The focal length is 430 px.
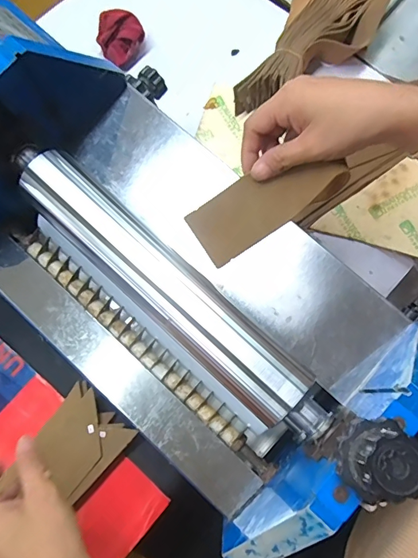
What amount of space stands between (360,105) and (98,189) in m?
0.202

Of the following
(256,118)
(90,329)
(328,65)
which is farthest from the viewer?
(328,65)

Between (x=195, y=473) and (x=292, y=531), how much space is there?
0.134 m

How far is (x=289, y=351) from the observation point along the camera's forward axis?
335 mm

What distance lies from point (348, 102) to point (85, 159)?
22.3 cm

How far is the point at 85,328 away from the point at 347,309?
227 millimetres

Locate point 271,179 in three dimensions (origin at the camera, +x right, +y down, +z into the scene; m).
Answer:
(0.053, -0.082, 0.362)

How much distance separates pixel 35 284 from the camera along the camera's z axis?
39.5 centimetres

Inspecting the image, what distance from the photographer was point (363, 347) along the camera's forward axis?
33.5cm

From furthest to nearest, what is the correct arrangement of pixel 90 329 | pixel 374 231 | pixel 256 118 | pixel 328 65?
pixel 328 65
pixel 374 231
pixel 90 329
pixel 256 118

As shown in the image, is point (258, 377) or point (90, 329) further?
point (90, 329)

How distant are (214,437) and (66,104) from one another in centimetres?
30.0

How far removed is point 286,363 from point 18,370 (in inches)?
12.77

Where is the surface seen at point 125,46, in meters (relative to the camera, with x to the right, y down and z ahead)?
(-0.102, -0.287, 0.554)

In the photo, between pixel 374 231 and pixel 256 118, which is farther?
pixel 374 231

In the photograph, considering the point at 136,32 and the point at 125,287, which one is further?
the point at 136,32

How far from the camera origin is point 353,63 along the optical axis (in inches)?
22.07

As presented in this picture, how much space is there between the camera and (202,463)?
0.353m

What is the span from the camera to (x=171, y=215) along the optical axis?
0.370 m

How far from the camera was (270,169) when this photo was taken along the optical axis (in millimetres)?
356

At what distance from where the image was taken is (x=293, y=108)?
32.4 centimetres

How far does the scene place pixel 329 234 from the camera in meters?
0.501

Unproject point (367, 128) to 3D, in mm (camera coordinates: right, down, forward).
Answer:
(114, -107, 311)
